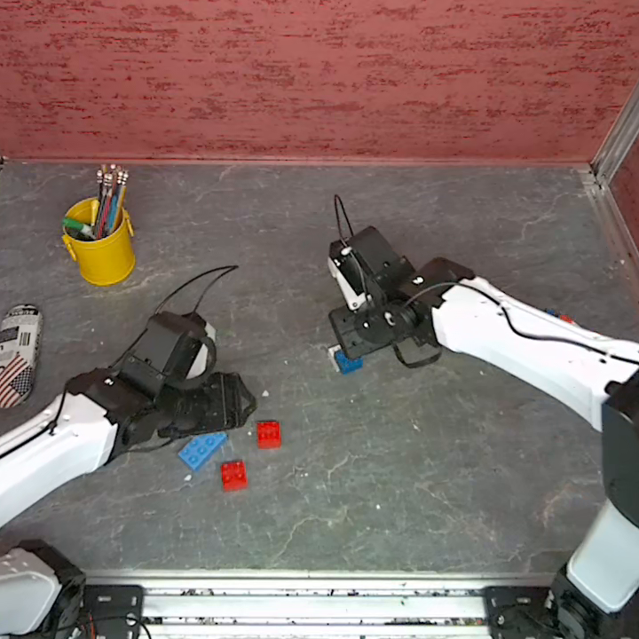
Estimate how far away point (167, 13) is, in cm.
101.1
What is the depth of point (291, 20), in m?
1.020
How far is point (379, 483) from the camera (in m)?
0.863
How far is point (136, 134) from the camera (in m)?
1.216
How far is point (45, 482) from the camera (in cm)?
53.4
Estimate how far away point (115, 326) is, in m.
1.009
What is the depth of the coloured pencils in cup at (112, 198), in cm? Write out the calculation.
Actual size ≈ 10.9 cm
Edges: (112, 163), (112, 232)
Size in pixels = 232 − 163 = 69 px
Focal length ≈ 640 px
Distance = focal length × actual size / size in pixels = 640 × 10.9 / 69 = 101.1 cm
